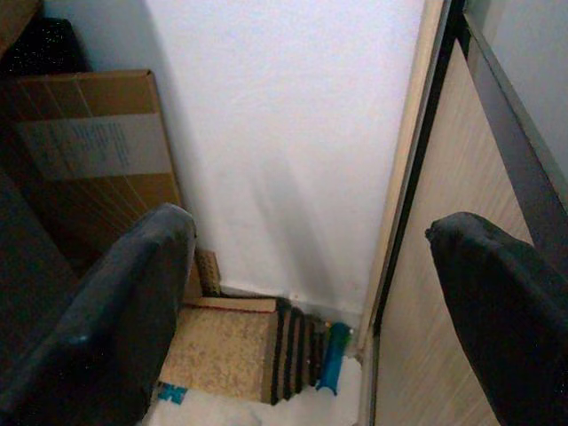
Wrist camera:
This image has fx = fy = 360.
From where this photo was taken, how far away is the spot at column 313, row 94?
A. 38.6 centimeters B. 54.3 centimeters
B
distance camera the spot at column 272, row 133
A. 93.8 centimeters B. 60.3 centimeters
B
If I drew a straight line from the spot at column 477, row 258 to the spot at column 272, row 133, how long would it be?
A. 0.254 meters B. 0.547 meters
B
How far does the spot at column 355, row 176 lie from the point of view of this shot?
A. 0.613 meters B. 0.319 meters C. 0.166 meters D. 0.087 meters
A
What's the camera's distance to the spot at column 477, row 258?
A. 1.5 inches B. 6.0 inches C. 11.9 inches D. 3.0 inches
D
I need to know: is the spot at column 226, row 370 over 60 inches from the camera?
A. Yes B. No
B
